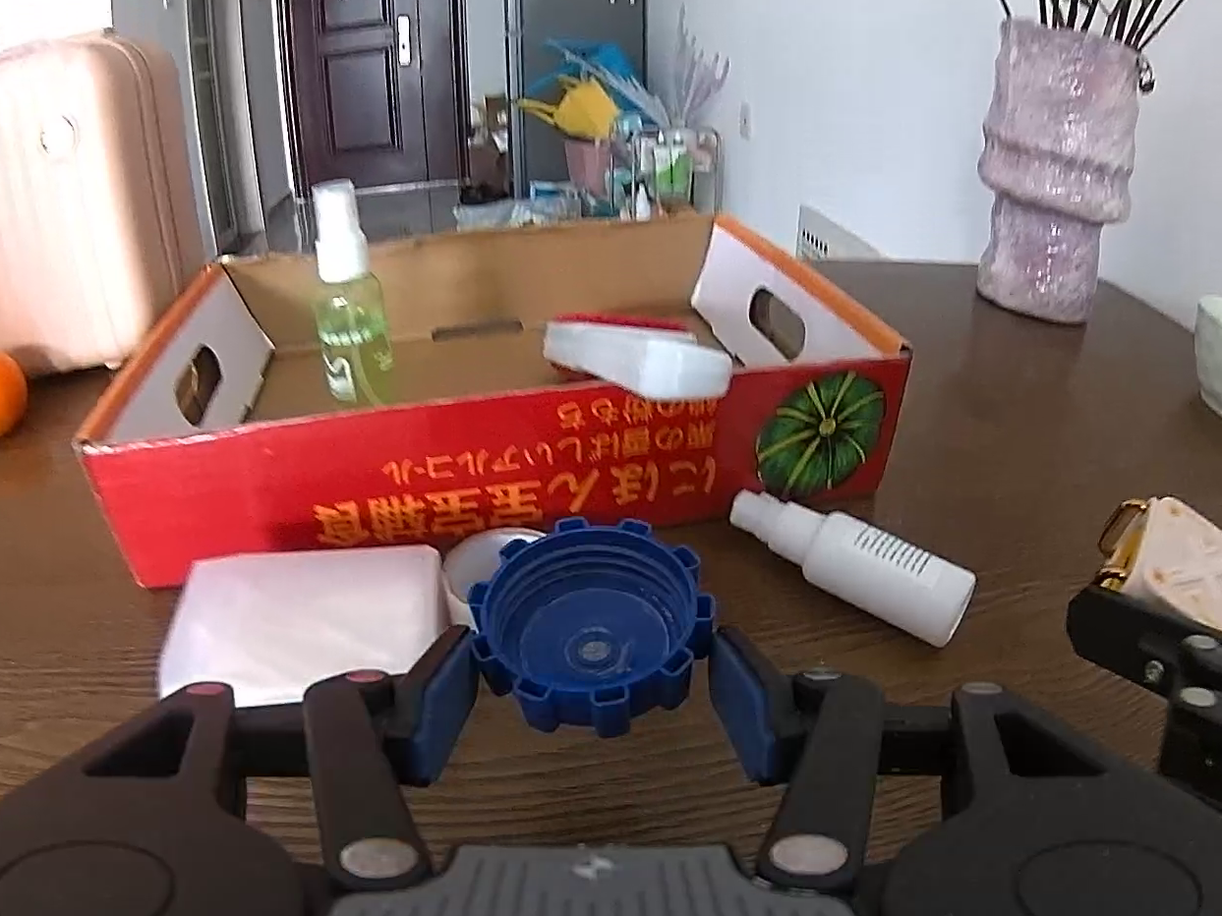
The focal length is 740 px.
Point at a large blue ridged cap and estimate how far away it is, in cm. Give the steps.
Pixel: (598, 622)
Edges: (486, 677), (698, 578)
Span in the image = √((698 - 486)² + (677 - 578)²) = 234 px
Actual span ≈ 4.8 cm
Distance = focal length × actual span / span in the image = 740 × 4.8 / 234 = 15.2 cm
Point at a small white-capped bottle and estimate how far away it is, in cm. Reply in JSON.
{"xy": [871, 569], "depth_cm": 24.1}
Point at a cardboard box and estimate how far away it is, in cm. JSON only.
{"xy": [220, 444], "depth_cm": 23.1}
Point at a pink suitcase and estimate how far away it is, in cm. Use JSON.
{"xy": [46, 174], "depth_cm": 34.9}
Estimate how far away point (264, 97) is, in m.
3.58
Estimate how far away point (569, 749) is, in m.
0.21
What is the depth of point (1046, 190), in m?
0.45
